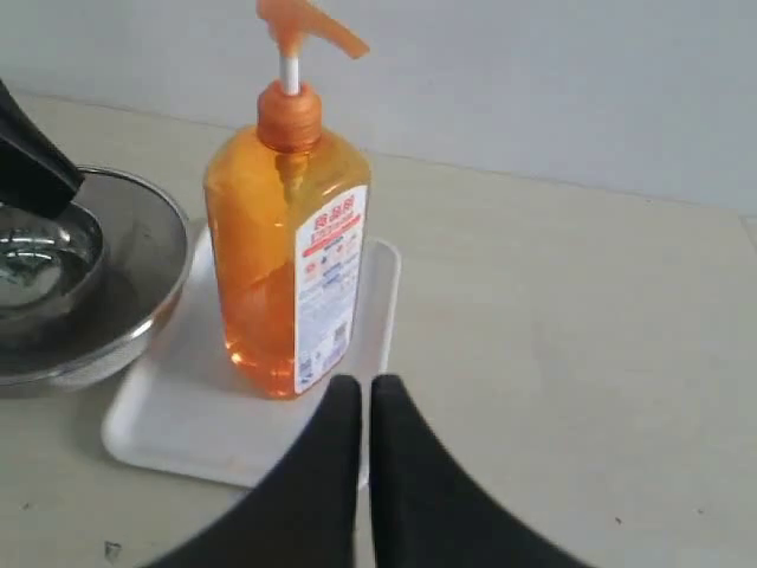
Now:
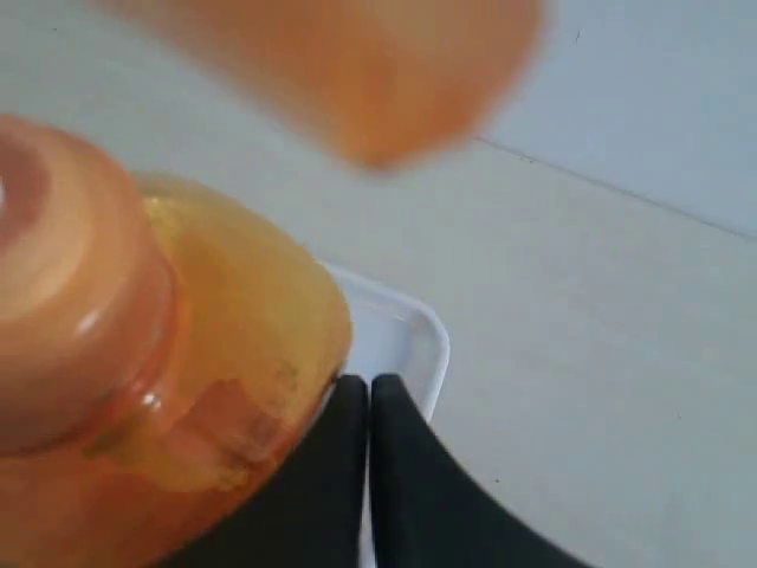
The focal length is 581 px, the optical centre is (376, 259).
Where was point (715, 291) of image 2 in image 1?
[539, 212]
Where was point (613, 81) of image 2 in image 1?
[455, 105]
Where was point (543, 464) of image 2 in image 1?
[460, 303]
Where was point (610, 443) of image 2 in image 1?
[494, 289]
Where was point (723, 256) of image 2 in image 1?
[541, 195]
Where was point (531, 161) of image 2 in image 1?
[423, 163]
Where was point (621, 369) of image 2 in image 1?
[494, 256]
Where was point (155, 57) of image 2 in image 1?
[177, 139]
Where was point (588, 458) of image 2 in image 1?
[483, 297]
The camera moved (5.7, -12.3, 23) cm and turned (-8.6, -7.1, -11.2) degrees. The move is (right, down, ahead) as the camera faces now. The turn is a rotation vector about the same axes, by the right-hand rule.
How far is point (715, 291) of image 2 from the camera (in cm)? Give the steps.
Same point in image 1: (539, 212)
Lens distortion: small
With the camera's turn undone = (539, 212) rotated by (8.6, 7.1, 11.2) degrees = (639, 161)
Parallax in y = 161 − 291 = -130 px
Pixels from centre = 161 − 259 = -98 px
Depth = (focal length × move down − pixels from centre × move ahead) / parallax = (581 × (-12.3) − (-98) × 23) / (-130) = (-7146.3 − (-2254)) / (-130) = -4892.3 / (-130) = 37.6 cm
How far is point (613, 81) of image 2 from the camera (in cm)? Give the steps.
Same point in image 1: (455, 105)
Lens distortion: small
With the camera's turn undone = (455, 105) rotated by (8.6, 7.1, 11.2) degrees = (576, 29)
Parallax in y = 29 − 81 = -52 px
Pixels from centre = 29 − 259 = -230 px
Depth = (focal length × move down − pixels from centre × move ahead) / parallax = (581 × (-12.3) − (-230) × 23) / (-52) = (-7146.3 − (-5290)) / (-52) = -1856.3 / (-52) = 35.7 cm
